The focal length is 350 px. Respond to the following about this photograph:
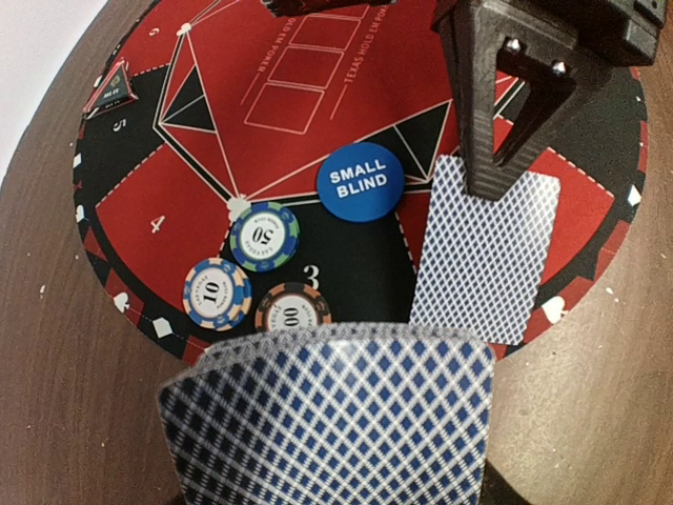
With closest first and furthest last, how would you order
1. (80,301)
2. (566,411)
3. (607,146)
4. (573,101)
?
(573,101) → (566,411) → (607,146) → (80,301)

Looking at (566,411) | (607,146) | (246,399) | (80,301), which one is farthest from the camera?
(80,301)

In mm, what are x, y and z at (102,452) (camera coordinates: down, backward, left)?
(137, -189, 176)

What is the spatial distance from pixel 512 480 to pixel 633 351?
0.100m

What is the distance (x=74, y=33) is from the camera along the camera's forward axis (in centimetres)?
31.2

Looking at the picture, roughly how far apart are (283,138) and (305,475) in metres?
0.192

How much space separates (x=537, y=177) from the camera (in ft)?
0.452

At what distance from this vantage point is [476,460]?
0.206 ft

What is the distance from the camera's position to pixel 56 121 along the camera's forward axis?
0.890 ft

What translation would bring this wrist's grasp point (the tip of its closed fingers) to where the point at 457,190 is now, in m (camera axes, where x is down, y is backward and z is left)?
(-0.084, -0.053, -0.047)

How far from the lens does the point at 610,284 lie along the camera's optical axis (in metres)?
0.163

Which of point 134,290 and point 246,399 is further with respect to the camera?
point 134,290

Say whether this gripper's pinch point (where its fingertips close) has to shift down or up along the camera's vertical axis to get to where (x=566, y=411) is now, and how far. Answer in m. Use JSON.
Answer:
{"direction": "down", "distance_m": 0.027}

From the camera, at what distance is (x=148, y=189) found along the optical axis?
22.0 centimetres

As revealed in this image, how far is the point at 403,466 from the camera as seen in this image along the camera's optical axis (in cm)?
6.2

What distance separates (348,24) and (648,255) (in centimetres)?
25.8

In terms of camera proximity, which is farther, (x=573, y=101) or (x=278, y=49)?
(x=278, y=49)

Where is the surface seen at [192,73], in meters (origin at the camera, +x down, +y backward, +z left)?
(-0.152, -0.238, 0.122)

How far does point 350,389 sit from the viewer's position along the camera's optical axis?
62mm

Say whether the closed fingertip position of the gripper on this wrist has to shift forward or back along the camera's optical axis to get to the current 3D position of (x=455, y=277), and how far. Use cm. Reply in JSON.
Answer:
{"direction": "forward", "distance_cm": 6.2}

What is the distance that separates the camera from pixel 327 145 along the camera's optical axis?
203 mm

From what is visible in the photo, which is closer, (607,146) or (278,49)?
(607,146)

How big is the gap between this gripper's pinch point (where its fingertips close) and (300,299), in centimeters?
9.3

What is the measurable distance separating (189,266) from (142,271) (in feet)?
0.129

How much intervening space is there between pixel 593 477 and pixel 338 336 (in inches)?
7.67

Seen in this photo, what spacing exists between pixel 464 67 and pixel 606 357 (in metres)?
0.166

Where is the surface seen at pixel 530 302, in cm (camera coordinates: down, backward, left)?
(1.9, -15.3, -8.8)
